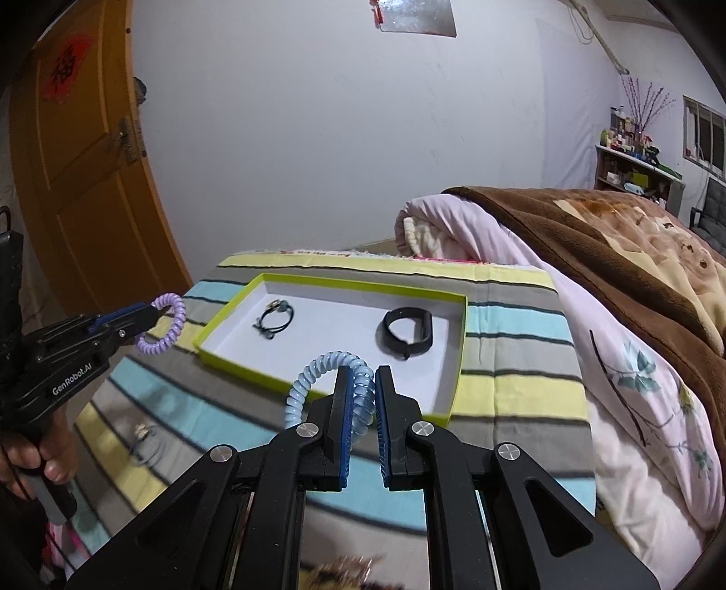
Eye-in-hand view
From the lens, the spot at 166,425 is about 22.9 cm away.
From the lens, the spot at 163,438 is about 21.5 cm away.
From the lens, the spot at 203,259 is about 128.6 cm away.
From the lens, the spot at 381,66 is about 91.3 cm away.
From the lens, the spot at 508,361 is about 24.8 cm away.
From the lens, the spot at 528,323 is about 28.2 cm away.
